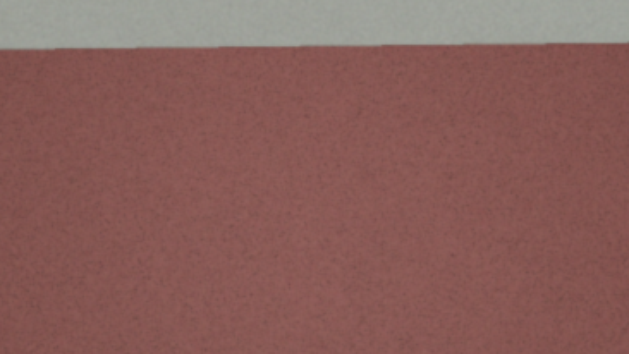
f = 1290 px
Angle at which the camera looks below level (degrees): 69°
